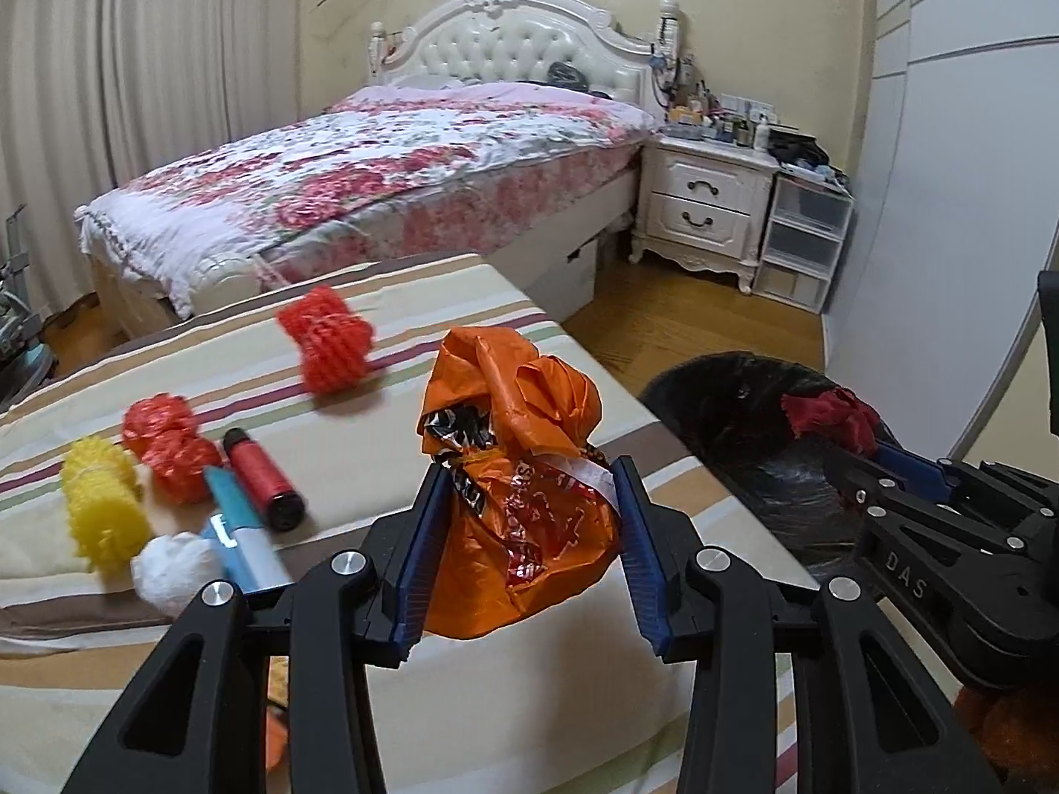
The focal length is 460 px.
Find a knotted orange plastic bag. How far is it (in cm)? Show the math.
Pixel: (516, 465)
Opposite edges: (450, 484), (612, 478)
Span in pixels = √((612 − 450)² + (484 − 478)²) = 162 px
Actual span ≈ 3.9 cm
Depth = focal length × actual span ÷ span in pixels = 460 × 3.9 ÷ 162 = 11.1 cm
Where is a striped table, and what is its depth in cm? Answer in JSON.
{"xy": [390, 443], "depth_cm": 23.8}
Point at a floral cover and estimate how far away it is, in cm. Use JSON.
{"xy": [390, 175], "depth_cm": 73.3}
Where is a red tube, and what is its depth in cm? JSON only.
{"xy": [263, 476], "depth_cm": 18.9}
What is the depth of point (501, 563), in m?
0.098
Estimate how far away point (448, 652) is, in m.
0.150
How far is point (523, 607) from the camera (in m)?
0.093
